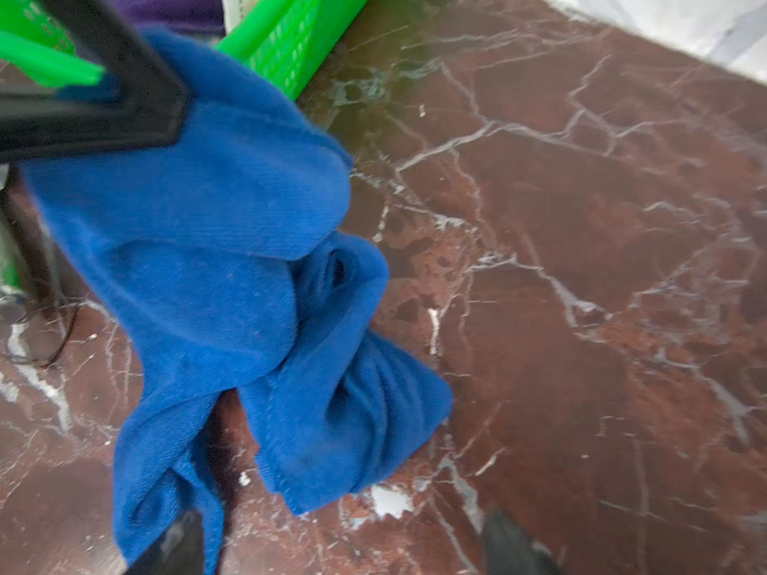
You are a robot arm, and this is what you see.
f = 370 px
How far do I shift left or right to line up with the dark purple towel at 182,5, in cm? 9.8 to the left
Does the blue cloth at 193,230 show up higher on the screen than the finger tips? yes
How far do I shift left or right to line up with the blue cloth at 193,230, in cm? 3.9 to the left
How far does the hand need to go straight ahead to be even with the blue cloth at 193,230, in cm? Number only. 4.2
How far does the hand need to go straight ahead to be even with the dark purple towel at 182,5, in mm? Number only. 241
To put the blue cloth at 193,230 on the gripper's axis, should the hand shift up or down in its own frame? up
